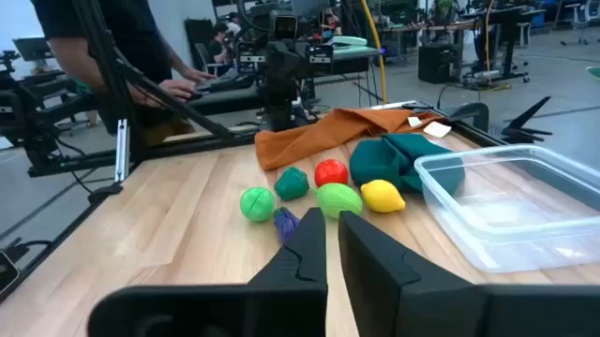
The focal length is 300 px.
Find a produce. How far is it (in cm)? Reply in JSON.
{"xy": [330, 172], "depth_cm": 47.1}
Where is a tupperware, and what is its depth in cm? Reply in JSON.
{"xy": [506, 211], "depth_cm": 38.8}
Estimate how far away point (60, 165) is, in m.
0.76
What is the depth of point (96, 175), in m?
0.96
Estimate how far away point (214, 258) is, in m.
0.38
